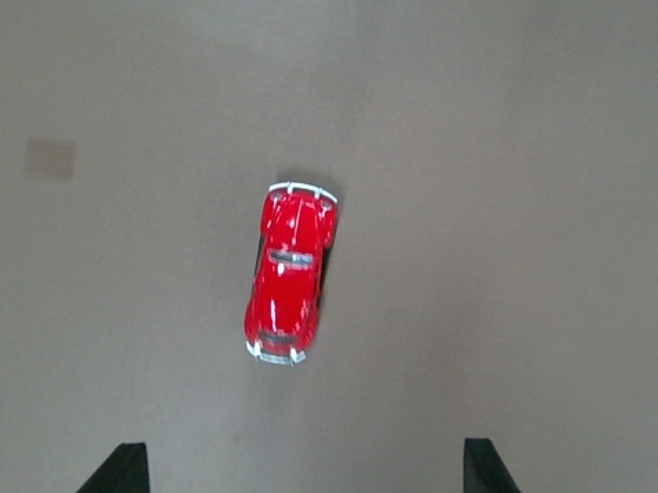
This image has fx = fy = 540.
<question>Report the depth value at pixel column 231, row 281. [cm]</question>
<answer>35.4 centimetres</answer>
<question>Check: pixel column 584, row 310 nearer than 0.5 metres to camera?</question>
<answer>yes</answer>
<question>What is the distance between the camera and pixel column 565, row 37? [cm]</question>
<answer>32.8 centimetres</answer>
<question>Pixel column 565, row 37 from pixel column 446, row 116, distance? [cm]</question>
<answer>8.8 centimetres</answer>
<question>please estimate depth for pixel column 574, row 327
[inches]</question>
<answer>14.3 inches</answer>
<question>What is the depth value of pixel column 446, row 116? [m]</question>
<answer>0.335 metres</answer>
